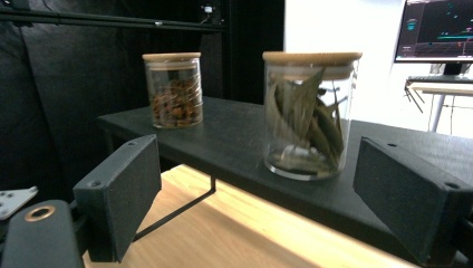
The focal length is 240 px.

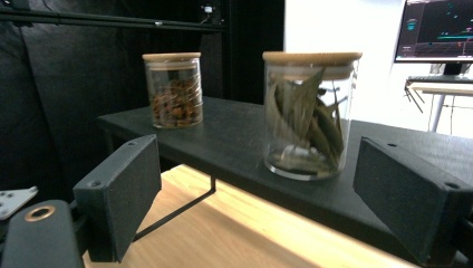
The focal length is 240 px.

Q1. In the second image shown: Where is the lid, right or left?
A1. left

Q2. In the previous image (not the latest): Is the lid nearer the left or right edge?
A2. left

